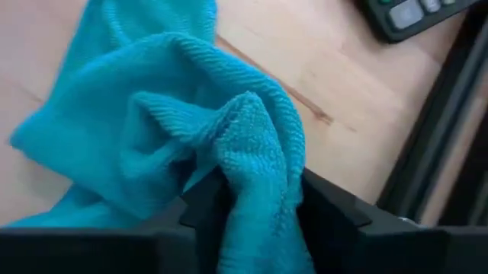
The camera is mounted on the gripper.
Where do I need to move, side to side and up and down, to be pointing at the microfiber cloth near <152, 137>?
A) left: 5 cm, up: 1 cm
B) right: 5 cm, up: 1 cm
A
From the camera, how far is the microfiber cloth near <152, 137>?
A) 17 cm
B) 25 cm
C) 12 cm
C
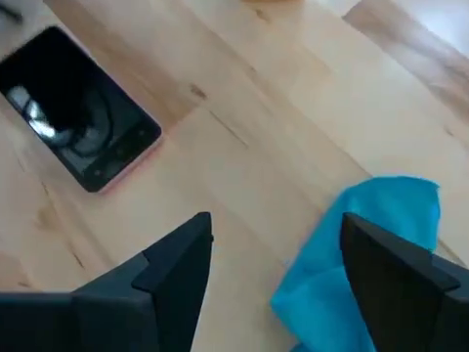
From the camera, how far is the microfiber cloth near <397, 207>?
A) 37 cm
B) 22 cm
B
